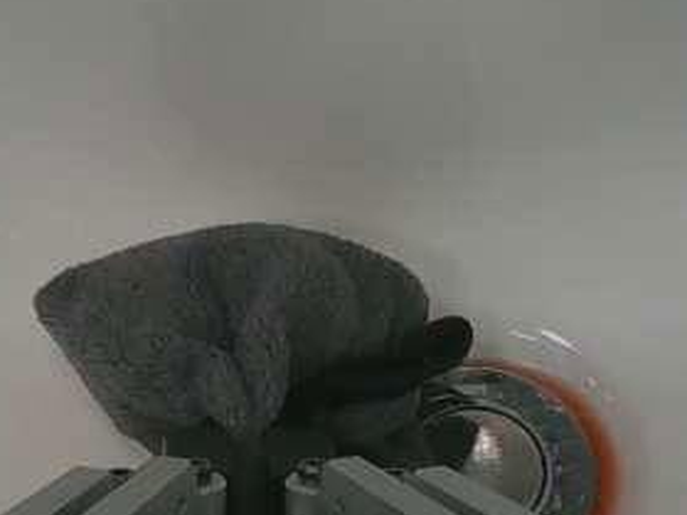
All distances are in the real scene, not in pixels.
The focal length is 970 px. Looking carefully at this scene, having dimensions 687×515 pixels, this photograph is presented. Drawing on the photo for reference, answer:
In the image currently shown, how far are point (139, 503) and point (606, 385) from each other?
0.505 ft

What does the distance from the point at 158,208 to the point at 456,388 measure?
9.5 cm

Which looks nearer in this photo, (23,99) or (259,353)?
(259,353)

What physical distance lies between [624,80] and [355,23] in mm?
64

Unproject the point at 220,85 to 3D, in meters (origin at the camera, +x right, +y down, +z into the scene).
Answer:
(-0.032, -0.045, 0.247)

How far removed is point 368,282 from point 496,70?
2.35 inches

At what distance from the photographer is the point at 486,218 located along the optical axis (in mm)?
264

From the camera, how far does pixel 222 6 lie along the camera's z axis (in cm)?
23.3

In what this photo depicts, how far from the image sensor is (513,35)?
232mm

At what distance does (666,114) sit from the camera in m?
0.242

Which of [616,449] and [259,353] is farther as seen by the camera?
[616,449]

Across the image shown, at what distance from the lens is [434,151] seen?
0.256m

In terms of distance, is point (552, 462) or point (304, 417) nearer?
point (304, 417)

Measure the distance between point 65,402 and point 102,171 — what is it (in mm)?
66

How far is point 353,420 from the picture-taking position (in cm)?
21.6

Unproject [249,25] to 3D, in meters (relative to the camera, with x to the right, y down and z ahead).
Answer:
(-0.023, -0.057, 0.236)

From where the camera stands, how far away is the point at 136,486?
14.6cm

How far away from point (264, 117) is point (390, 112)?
1.28 inches

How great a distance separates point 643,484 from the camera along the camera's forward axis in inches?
9.76

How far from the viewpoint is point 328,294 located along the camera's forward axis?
227 millimetres

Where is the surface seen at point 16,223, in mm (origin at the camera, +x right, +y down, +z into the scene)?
(-95, -10, 269)
